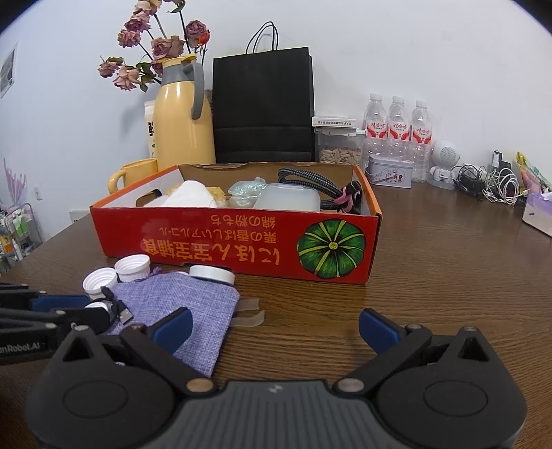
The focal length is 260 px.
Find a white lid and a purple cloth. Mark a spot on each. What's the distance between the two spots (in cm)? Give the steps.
White lid: pixel (204, 271), depth: about 20.5 cm
Purple cloth: pixel (152, 298), depth: about 19.1 cm
Difference across the image: about 4.8 cm
Depth difference = 20.5 - 19.1 = 1.4 cm
Distance = sqrt(difference across the image^2 + depth difference^2) = sqrt(4.8^2 + 1.4^2) = 5.0 cm
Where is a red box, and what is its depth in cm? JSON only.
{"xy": [326, 245], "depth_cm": 21.6}
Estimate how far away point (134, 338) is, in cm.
7.5
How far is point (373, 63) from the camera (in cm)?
51.2
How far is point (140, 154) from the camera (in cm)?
79.1
